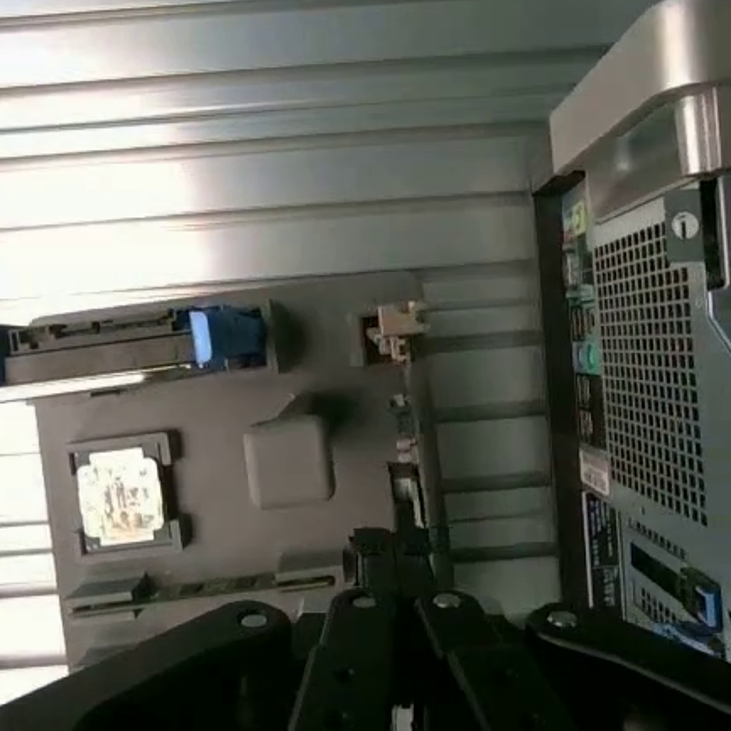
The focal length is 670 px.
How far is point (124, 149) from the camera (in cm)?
37.3
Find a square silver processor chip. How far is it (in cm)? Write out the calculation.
Position in the image: (122, 502)
Opposite edges: (115, 451), (126, 543)
Size in the image = √((126 − 115)² + (543 − 451)²) = 93 px
True size ≈ 4.9 cm
Depth = focal length × true size ÷ size in the image = 670 × 4.9 ÷ 93 = 35.3 cm
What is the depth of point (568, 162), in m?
0.30
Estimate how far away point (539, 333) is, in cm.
37.4
